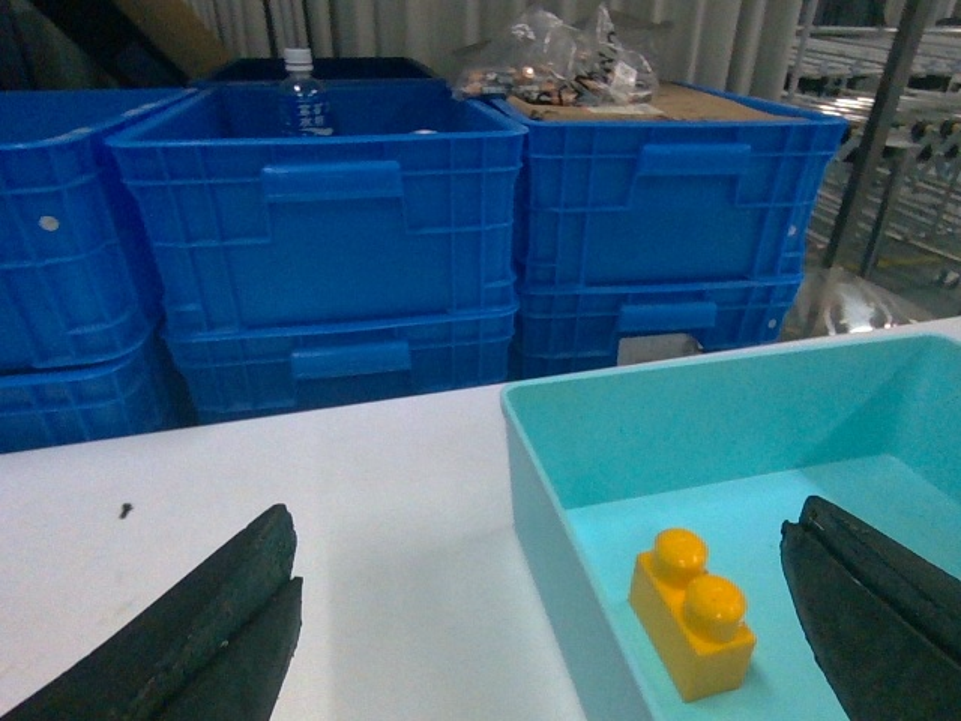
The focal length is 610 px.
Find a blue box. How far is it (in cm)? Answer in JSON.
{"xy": [382, 218], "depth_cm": 49.8}
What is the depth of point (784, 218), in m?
0.617
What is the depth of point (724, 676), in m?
0.280
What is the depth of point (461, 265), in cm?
53.9
